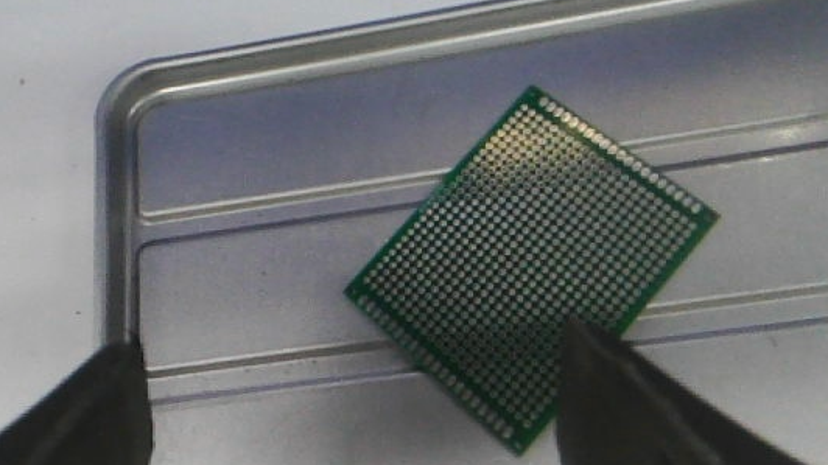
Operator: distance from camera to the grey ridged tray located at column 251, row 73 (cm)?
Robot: Estimated at 23.6 cm.
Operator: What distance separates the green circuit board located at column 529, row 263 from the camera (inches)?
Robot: Depth: 8.0 in.
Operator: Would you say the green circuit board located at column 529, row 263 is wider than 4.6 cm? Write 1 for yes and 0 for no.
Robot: 1
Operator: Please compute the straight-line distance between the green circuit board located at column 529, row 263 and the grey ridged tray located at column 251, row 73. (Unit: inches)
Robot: I get 3.9 in.
